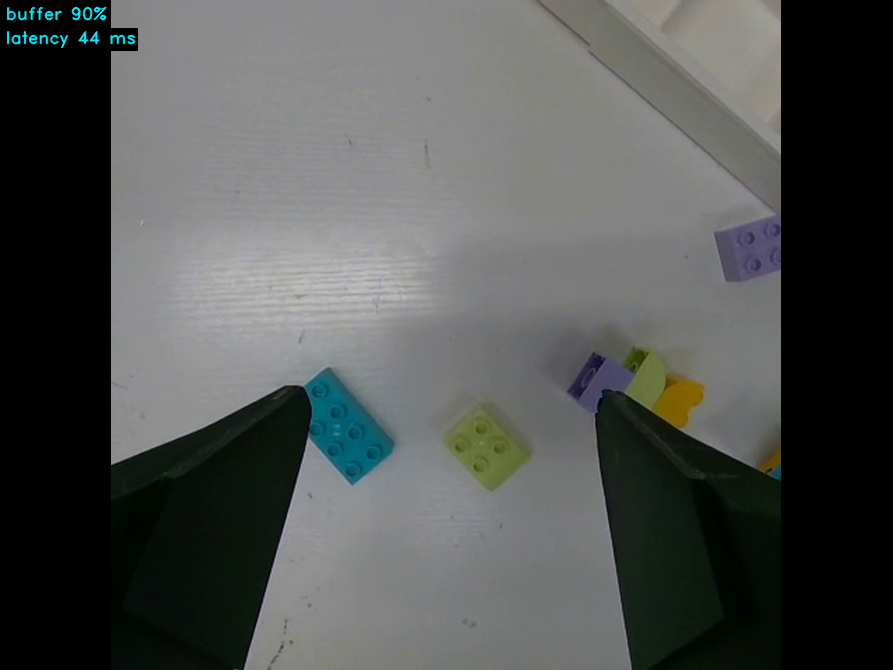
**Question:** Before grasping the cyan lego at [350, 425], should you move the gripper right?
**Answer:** no

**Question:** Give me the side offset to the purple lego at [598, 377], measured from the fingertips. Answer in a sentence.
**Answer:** To line the gripper up with the purple lego at [598, 377], it needs to move 8.0 centimeters right.

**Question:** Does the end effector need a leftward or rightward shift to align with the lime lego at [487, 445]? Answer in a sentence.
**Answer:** The lime lego at [487, 445] is positioned to the gripper's right.

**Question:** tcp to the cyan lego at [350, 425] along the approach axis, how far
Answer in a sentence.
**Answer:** For the fingertips to be even with the cyan lego at [350, 425], the arm must advance 8.2 centimeters.

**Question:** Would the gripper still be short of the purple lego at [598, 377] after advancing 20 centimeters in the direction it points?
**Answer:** no

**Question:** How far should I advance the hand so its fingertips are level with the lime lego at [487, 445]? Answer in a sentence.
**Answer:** The axial distance from the jaws to the lime lego at [487, 445] is 7.5 centimeters.

